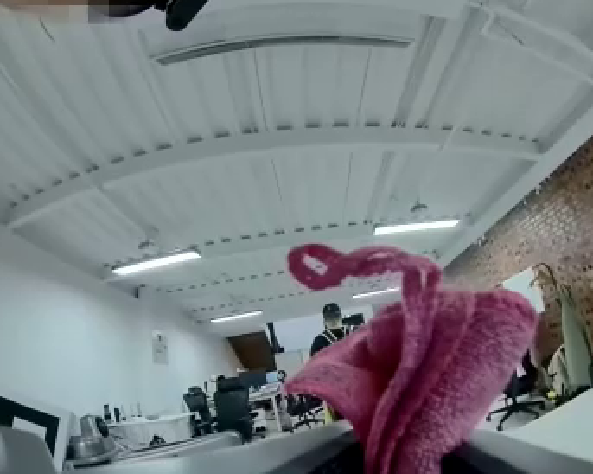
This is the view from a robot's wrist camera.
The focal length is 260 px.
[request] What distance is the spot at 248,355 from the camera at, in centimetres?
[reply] around 674.0 cm
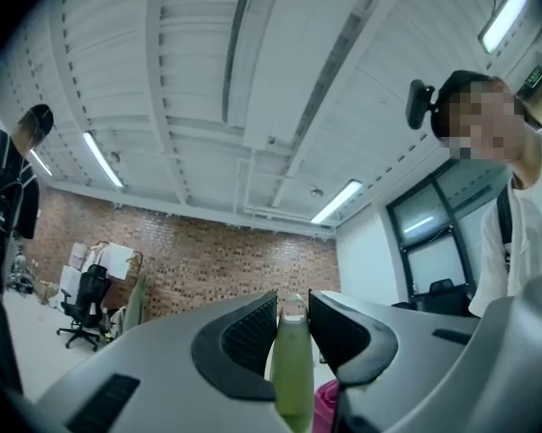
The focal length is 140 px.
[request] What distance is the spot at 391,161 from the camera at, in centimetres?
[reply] around 172.5 cm
